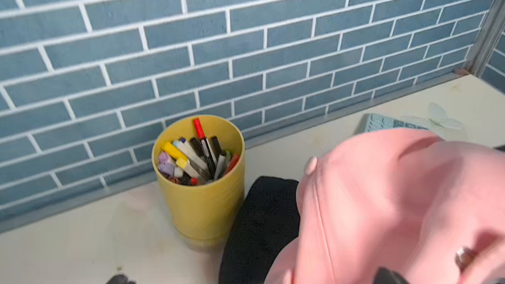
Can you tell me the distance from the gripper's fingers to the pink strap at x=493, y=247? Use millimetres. 129
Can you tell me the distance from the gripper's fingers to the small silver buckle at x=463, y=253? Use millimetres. 118
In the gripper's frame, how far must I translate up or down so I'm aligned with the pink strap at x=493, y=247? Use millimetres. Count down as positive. 40
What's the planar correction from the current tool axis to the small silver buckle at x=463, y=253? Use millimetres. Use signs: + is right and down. [101, 44]
